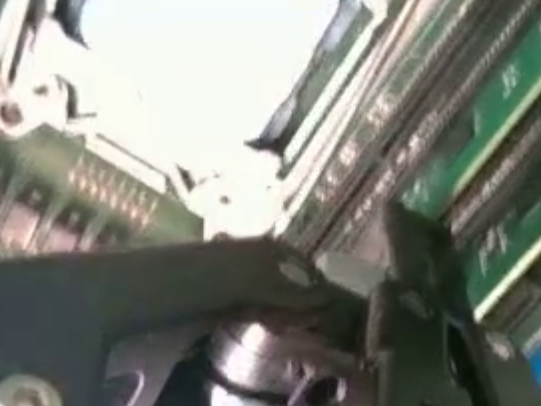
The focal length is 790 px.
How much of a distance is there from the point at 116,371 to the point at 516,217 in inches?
4.32

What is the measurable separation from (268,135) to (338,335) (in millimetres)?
68

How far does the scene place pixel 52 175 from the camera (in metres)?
0.197

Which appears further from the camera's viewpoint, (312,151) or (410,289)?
(312,151)

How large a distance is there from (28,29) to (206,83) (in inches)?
1.56

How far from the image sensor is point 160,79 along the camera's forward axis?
0.579 feet

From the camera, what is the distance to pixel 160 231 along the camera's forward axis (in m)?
0.199

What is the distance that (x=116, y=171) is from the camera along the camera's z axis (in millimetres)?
194

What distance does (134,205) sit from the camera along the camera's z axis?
19.7 centimetres

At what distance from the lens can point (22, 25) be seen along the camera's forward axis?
178 mm

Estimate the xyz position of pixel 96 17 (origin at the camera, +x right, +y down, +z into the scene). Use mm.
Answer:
(-35, -38, 173)

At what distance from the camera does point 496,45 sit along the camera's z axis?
16.7 cm

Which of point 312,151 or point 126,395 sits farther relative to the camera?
point 312,151

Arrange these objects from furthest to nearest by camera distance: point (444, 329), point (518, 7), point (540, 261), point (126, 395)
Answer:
1. point (540, 261)
2. point (518, 7)
3. point (444, 329)
4. point (126, 395)

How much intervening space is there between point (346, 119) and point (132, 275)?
87mm

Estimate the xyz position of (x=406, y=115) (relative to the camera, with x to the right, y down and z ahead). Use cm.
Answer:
(3.0, -1.9, 17.6)

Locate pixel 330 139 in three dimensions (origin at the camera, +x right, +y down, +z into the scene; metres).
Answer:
(0.014, -0.014, 0.180)

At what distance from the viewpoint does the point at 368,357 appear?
10.9cm

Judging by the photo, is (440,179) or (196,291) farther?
(440,179)

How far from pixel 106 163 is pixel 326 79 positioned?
0.057 metres

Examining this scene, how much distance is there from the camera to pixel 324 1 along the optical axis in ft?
0.540

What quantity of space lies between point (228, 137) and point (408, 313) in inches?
2.87

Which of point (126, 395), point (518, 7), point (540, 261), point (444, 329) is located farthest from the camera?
point (540, 261)
